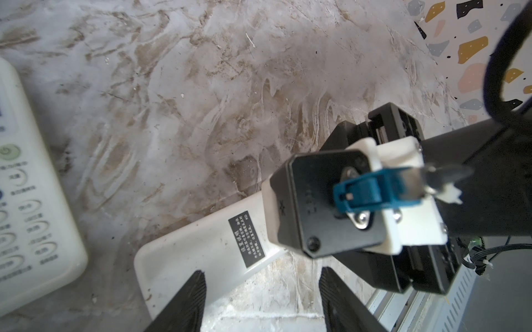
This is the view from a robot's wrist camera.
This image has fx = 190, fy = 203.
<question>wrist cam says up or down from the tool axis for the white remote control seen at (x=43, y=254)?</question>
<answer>up</answer>
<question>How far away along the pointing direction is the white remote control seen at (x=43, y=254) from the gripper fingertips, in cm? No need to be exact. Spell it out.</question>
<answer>one centimetre</answer>
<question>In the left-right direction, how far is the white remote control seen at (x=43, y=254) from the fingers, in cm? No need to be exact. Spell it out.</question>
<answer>left by eleven centimetres</answer>
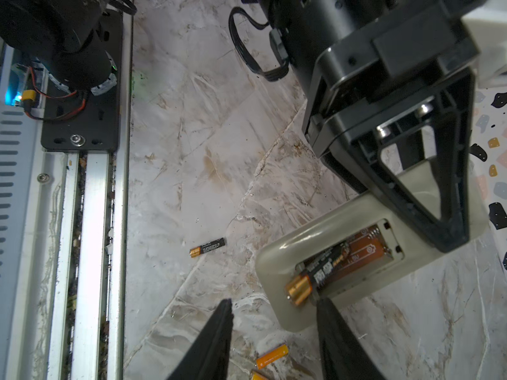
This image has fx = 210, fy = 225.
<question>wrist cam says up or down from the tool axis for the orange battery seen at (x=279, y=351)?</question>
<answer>down</answer>
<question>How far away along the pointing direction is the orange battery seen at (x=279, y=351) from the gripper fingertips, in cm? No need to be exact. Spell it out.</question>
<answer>nine centimetres</answer>
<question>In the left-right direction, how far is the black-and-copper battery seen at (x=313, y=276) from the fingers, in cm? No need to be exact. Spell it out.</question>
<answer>right by two centimetres</answer>
